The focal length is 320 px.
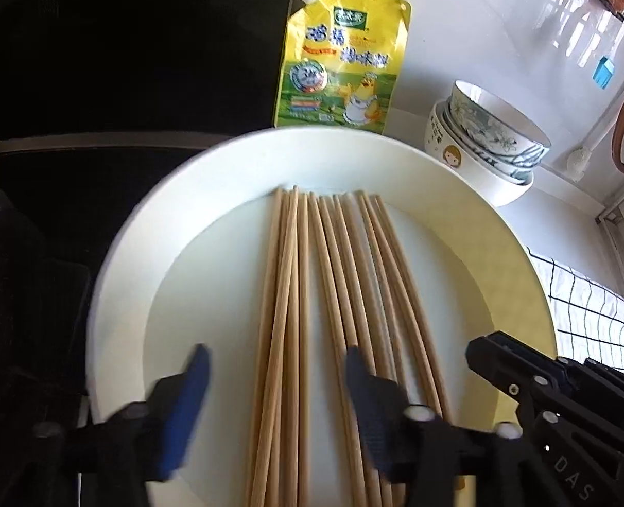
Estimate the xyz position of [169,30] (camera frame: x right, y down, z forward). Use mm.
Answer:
(-109, -187, 192)

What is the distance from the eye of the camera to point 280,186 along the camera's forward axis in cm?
24.0

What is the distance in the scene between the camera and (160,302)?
0.182 metres

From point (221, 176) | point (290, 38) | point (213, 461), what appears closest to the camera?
point (213, 461)

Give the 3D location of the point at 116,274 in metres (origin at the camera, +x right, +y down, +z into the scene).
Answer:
(-0.096, 0.009, 0.134)

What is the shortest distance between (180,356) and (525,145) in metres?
0.317

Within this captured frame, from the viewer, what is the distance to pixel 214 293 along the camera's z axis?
7.61 inches

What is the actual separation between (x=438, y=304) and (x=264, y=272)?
134mm

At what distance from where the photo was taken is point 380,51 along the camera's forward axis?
27.4 centimetres

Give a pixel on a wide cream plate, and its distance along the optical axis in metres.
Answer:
(381, 143), 0.226 metres

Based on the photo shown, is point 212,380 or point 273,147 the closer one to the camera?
point 212,380

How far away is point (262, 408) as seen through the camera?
162 millimetres

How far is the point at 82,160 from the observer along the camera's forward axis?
256mm

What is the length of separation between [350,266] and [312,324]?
0.170 feet

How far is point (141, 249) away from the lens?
157mm

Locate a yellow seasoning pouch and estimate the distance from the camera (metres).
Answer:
[345, 61], 0.281 metres

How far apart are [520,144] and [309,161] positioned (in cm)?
19.1

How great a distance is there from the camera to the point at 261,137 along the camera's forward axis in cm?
19.8

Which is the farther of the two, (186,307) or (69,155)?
(69,155)
